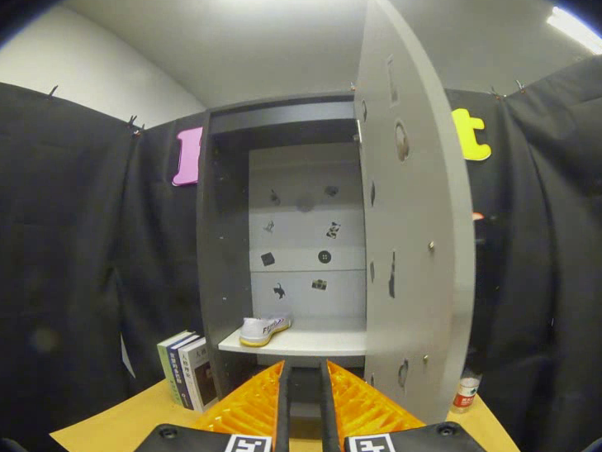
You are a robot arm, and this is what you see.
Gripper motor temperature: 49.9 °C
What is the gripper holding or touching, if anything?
Nothing, it looks empty
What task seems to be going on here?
The robot seems to be putting a shoe into a cabinet or taking it out.
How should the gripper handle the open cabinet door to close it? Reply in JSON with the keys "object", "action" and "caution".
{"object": "cabinet door", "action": "push the free edge gently so it swings shut on its hinges", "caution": "keep the fingers clear of the gap as it closes"}
Estimate depth: the red label at (465, 393). No need to be exact.
roughly 0.48 metres
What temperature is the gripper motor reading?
The gripper motor reads 49.9 °C.
Judging by depth only, is the pale yellow sole at (264, 330) nearer to the viewer than the tall grey shoe cabinet at (223, 236)? Reply YES or NO.
YES
How far into the scene is the point at (217, 77), counting from the camera? No need to be exact.
roughly 1.83 metres
